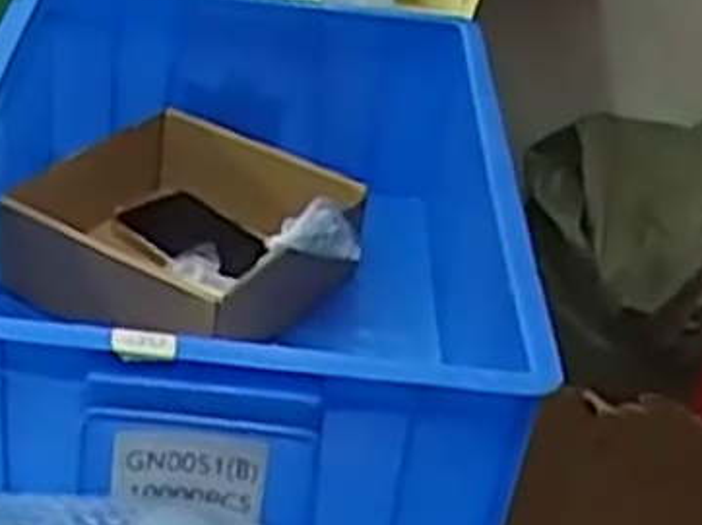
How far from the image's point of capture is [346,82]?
104.3 centimetres

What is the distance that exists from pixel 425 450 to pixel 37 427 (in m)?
0.197

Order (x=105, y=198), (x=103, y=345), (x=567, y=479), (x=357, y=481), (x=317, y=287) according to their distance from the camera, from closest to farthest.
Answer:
(x=103, y=345) → (x=357, y=481) → (x=317, y=287) → (x=105, y=198) → (x=567, y=479)

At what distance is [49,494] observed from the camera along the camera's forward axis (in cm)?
69.2

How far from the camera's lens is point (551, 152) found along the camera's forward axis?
189.9 cm

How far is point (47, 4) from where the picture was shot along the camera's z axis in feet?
3.314

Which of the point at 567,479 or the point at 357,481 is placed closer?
the point at 357,481

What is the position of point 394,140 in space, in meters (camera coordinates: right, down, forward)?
(0.034, -0.097, 1.072)

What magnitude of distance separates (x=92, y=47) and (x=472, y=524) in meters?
0.502

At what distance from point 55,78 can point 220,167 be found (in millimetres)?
148

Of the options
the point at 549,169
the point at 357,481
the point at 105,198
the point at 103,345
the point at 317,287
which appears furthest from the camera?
the point at 549,169

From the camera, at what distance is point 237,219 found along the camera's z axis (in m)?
1.034

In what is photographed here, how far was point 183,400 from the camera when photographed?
0.657 metres

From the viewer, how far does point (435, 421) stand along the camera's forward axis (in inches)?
26.75

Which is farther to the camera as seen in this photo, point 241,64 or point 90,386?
point 241,64

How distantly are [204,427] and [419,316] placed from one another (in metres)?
0.310

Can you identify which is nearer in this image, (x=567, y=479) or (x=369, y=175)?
(x=369, y=175)

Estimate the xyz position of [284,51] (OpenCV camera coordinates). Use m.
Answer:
(-0.051, -0.161, 1.031)

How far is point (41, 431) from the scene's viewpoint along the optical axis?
67.6cm

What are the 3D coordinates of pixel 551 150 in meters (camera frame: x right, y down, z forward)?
(0.279, -0.157, 1.906)

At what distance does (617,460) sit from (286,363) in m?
0.955

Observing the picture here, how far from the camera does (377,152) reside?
108.9cm

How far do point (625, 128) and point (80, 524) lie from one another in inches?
59.27
